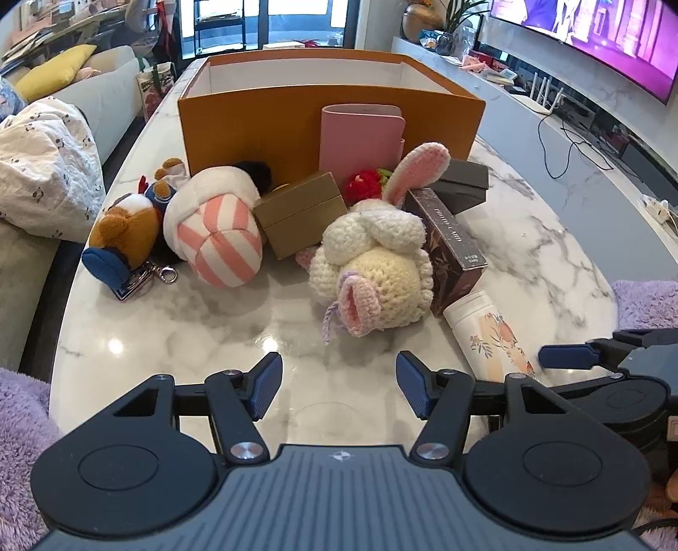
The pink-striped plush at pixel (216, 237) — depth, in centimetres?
around 18.5 cm
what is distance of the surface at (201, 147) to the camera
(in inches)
around 9.9 in
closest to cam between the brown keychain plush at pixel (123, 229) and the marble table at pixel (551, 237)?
the brown keychain plush
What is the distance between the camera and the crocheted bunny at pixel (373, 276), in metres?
around 0.184 m
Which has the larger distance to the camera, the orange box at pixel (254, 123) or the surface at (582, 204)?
the surface at (582, 204)
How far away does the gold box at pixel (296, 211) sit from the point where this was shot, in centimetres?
around 21.4 cm
